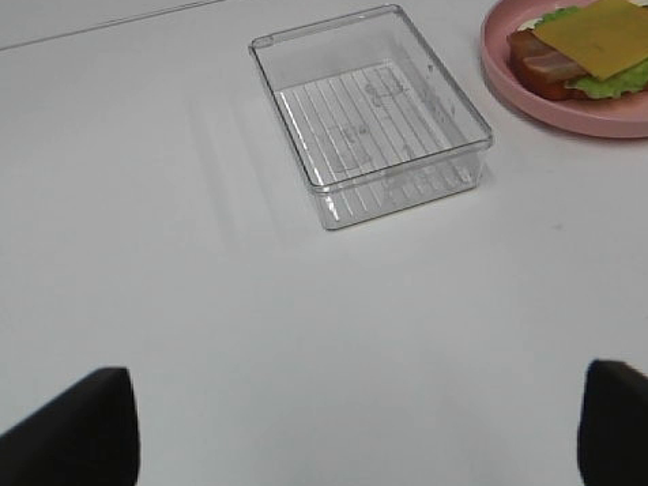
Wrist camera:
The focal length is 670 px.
Input: Work out how far the point at (127, 334) is from the camera's viewpoint. Reply in plain English.
Output: The depth is 17.1 inches.
Input: How far is the point at (513, 234) to the point at (424, 57)? Reply in plain English.
Output: I get 6.6 inches.
Input: How far apart, point to point, are the point at (127, 334) and the point at (15, 172)? Reply in plain English.
Output: Roughly 7.8 inches.
Input: Please tell me the depth of the point at (482, 424) as seen from the camera. Reply in plain English.
Output: It's 14.7 inches away.
Input: Looking at this photo, what's the depth of the point at (407, 63)? Reply in plain English.
Output: 22.7 inches or so.
Input: How long would a straight line from the point at (407, 63) to the point at (298, 361) be? Reply in plain English.
Output: Just about 11.6 inches.
